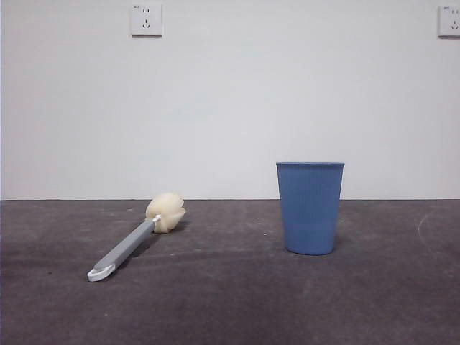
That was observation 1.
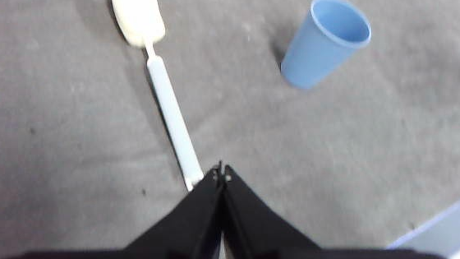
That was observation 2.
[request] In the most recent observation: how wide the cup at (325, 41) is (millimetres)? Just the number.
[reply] 69
